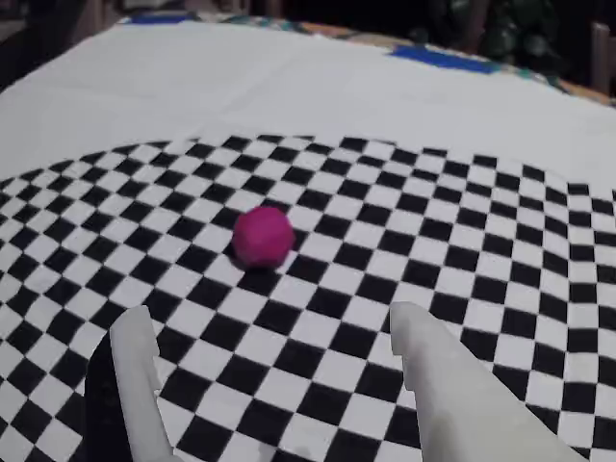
**Question:** To pick up the pink ball at [263, 236], how wide is it across (centimetres)?
**Answer:** 3.4 cm

**Question:** Where along the depth axis is the pink ball at [263, 236], counting from the camera (centimetres)?
**Answer:** 27.2 cm

